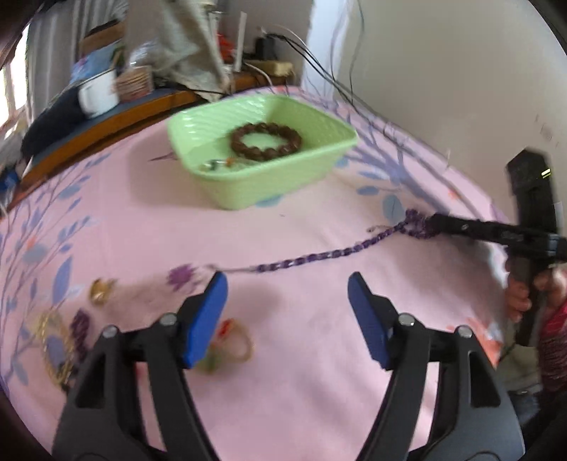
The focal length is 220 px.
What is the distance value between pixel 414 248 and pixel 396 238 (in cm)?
2.1

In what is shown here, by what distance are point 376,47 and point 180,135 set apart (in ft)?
1.71

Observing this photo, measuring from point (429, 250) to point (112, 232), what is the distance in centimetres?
30.7

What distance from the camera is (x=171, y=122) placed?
20.0 cm

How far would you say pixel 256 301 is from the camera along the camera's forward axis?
13.9cm

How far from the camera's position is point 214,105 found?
0.24m

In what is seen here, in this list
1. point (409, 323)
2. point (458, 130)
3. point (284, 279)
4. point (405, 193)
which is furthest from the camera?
point (458, 130)

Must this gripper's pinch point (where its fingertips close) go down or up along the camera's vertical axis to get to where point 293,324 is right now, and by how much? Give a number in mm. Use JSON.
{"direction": "down", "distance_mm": 30}

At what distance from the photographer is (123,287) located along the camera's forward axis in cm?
12.8

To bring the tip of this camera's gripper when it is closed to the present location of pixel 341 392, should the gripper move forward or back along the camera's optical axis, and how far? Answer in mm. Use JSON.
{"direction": "back", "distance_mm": 28}

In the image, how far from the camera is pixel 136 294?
0.13m

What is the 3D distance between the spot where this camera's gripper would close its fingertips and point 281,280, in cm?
2.1

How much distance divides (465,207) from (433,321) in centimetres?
20.3

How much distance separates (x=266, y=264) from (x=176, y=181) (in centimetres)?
13.9

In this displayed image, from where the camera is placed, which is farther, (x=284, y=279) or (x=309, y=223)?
(x=309, y=223)

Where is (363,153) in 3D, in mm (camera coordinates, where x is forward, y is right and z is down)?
(281, 107, -99)

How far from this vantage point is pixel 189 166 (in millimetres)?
142

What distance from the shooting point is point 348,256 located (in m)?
0.17

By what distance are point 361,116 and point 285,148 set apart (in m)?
0.26

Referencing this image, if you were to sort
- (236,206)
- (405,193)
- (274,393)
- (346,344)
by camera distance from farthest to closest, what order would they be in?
1. (405,193)
2. (236,206)
3. (346,344)
4. (274,393)

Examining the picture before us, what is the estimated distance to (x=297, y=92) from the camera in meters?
0.46

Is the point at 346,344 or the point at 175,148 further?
the point at 175,148

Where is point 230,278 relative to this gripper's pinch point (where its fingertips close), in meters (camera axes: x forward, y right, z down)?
(0.017, -0.040, 0.004)

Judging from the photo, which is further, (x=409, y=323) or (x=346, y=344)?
(x=346, y=344)

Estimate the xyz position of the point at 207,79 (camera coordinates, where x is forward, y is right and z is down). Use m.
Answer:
(0.344, -0.160, -0.286)

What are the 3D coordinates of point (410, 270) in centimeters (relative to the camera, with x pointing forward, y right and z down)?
(16.5, 10.7, 4.0)

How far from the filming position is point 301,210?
19.8 cm
